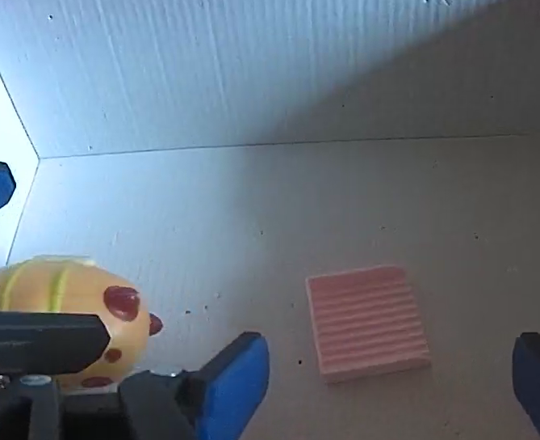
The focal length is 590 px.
How far is the spot at pixel (290, 243) from where the picture was taken in inches? Roughly is fine.
=> About 10 inches.
depth of the spot at pixel (73, 220)
Use inches. Roughly is fine.
=> About 11 inches.
How far away from the viewer does the spot at pixel (393, 211) sit in inches? Roughly is fine.
=> About 10 inches.
What's the distance to the spot at pixel (172, 279) from the camera position in inches? Roughly is fine.
=> About 10 inches.
I want to know how far the spot at pixel (365, 161) is from the camera. Use inches. Roughly is fine.
=> About 11 inches.
the camera and the spot at pixel (311, 247) more than 4 inches apart?
=> Yes.
Estimate how far from the lens the spot at pixel (248, 193) is. Use inches. Roughly is fine.
=> About 11 inches.
